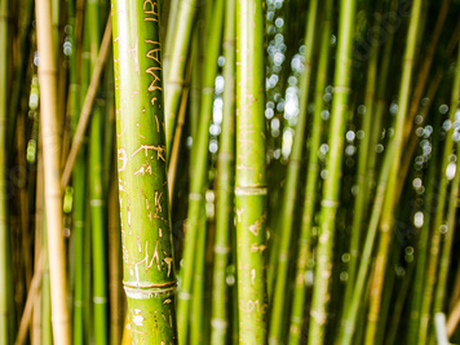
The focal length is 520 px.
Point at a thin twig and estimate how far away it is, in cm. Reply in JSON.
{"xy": [88, 104], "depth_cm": 143.1}
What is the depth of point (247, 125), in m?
1.14
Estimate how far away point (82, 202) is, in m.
1.57
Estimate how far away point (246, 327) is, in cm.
121.5
